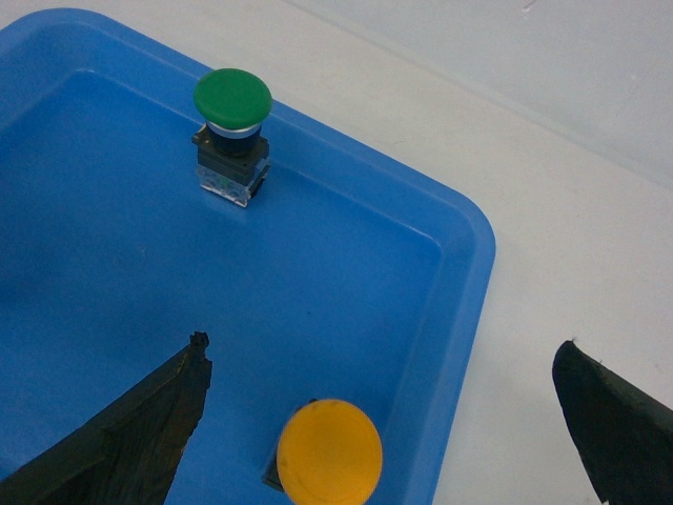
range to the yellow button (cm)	15.0
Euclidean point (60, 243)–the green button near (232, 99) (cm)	12.5
